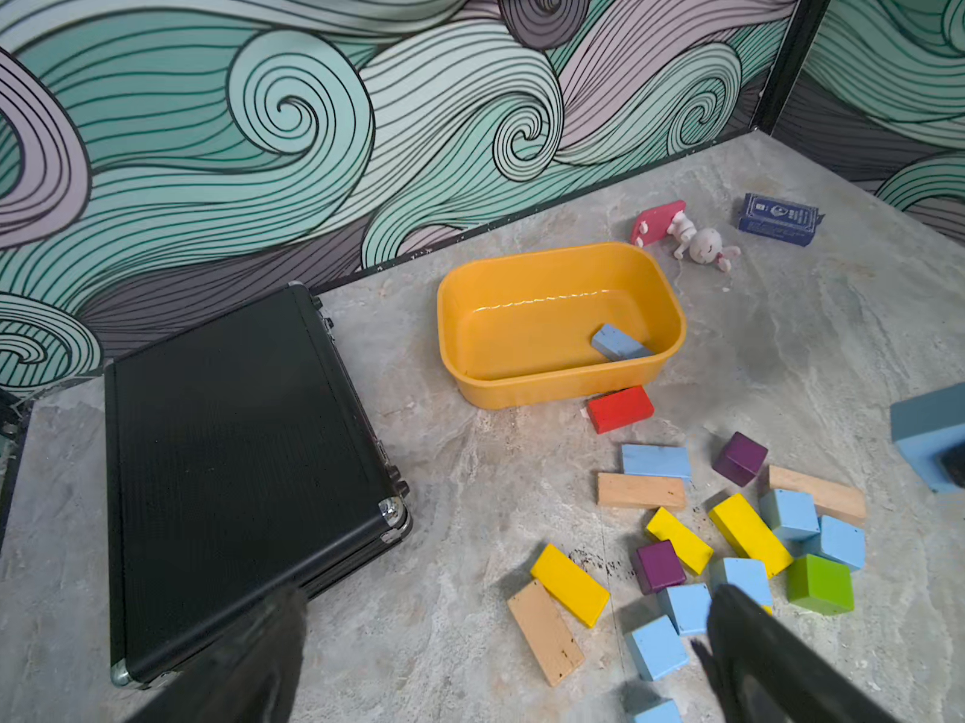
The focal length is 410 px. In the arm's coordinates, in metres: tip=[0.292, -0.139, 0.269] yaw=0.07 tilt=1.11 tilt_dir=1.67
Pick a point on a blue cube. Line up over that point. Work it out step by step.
Blue cube: at (937, 433)
Going straight down, the gripper lands at: (526, 660)
Offset right in the picture ≈ 0.178 m
Offset up in the picture ≈ 0.064 m
Picture right, in the arm's axes = (cos(yaw), sin(yaw)) = (cos(0.07), sin(0.07)) = (0.998, 0.070)
Picture up, in the arm's axes = (-sin(yaw), cos(yaw)) = (-0.070, 0.998)
Move = offset right × picture right + offset up × picture up = 0.178 × (0.998, 0.070) + 0.064 × (-0.070, 0.998) = (0.173, 0.076) m
Goal = tip + move = (0.292, -0.139) + (0.173, 0.076) = (0.465, -0.063) m
Distance to move = √(0.173² + 0.076²) = 0.189 m
Already lined up (within 0.02 m)? 0.189 ≥ 0.02, so no
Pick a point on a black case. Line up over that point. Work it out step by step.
Black case: at (234, 475)
Going straight down, the gripper lands at: (526, 660)
Offset right in the picture ≈ -0.236 m
Offset up in the picture ≈ 0.116 m
Picture right, in the arm's axes = (cos(yaw), sin(yaw)) = (cos(0.07), sin(0.07)) = (0.998, 0.070)
Picture up, in the arm's axes = (-sin(yaw), cos(yaw)) = (-0.070, 0.998)
Move = offset right × picture right + offset up × picture up = -0.236 × (0.998, 0.070) + 0.116 × (-0.070, 0.998) = (-0.244, 0.099) m
Goal = tip + move = (0.292, -0.139) + (-0.244, 0.099) = (0.048, -0.040) m
Distance to move = √((-0.244)² + 0.099²) = 0.263 m
Already lined up (within 0.02 m)? 0.263 ≥ 0.02, so no
